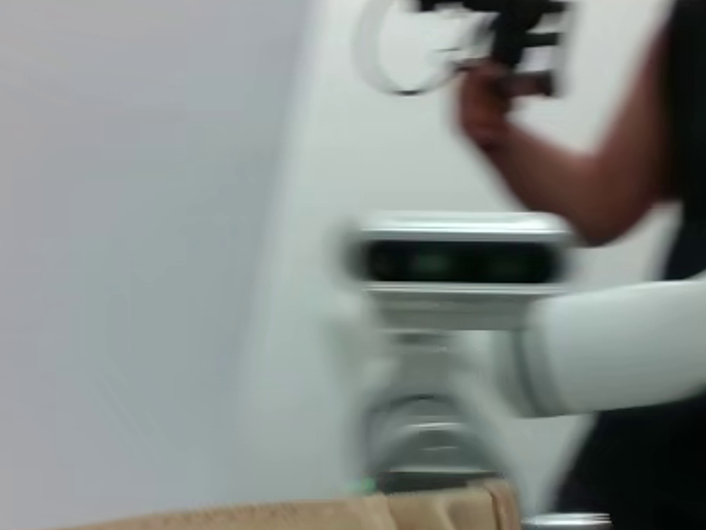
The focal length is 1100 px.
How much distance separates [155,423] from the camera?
73.3 cm

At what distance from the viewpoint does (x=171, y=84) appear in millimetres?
731

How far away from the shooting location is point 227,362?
0.74 meters

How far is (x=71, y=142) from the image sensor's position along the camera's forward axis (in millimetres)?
722

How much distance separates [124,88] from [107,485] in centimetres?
26.5

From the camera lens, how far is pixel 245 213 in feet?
2.42

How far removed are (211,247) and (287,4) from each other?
168 millimetres

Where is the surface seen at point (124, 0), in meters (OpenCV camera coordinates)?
(-0.149, -0.172, 0.726)

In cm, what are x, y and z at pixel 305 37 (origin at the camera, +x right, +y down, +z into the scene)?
(-3.2, -15.1, 74.3)

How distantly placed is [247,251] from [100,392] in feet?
0.45

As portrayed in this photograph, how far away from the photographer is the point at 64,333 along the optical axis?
28.48 inches

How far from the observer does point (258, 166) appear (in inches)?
29.10

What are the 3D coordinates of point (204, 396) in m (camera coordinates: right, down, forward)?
(-0.100, 0.089, 0.736)

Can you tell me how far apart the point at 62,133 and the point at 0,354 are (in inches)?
5.97

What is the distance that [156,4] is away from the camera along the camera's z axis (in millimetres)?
729

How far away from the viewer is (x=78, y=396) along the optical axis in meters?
0.72

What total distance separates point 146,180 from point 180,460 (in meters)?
0.19

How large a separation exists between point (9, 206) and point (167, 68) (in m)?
0.14
